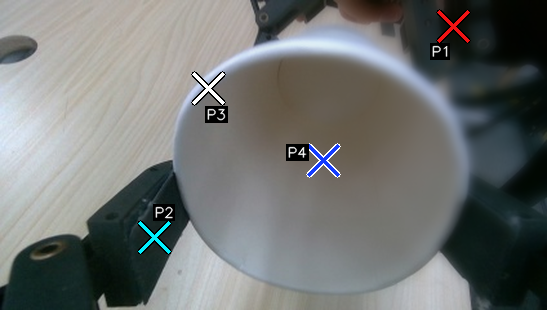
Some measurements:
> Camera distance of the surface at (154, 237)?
The surface at (154, 237) sits about 72 millimetres away.
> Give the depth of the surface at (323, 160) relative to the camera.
That's 130 millimetres.
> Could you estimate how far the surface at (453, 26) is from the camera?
I'd estimate 143 millimetres.
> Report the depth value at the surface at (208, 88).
Estimated at 68 millimetres.
